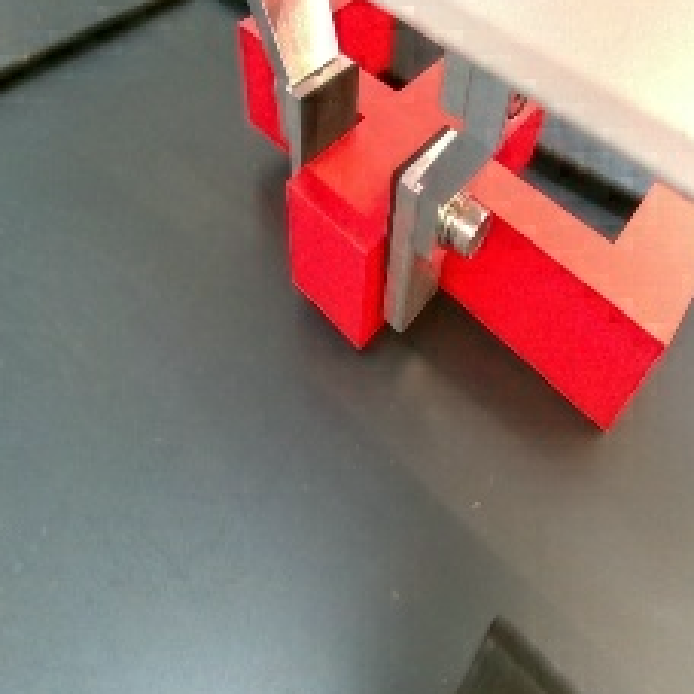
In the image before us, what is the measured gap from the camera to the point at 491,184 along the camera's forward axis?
0.481 ft

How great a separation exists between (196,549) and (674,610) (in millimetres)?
114

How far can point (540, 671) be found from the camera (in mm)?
71

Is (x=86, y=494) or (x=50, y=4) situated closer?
(x=86, y=494)

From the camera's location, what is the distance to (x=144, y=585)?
0.364 feet

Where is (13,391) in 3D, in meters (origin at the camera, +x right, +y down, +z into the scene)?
(-0.100, 0.010, 0.138)

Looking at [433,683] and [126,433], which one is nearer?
[433,683]

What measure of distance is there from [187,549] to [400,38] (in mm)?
189

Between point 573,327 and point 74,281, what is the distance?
0.16m

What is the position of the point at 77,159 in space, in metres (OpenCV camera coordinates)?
(-0.115, -0.060, 0.199)

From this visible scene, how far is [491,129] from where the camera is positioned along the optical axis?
0.348 ft

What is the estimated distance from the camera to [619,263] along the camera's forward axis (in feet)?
0.44

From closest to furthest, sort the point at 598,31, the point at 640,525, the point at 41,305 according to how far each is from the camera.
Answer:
1. the point at 598,31
2. the point at 640,525
3. the point at 41,305

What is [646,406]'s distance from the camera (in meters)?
0.14

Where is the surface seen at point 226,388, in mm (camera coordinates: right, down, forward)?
(-36, 9, 141)

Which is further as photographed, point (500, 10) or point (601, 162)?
point (601, 162)

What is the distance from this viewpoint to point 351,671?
0.10 metres

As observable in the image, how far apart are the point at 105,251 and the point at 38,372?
0.142ft

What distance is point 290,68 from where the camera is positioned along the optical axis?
0.440 ft

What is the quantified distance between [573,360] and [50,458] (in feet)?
0.49

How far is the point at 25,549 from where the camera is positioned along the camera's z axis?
114 millimetres

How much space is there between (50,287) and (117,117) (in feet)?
0.28

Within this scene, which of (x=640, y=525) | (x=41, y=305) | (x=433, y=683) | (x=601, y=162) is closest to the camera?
(x=433, y=683)
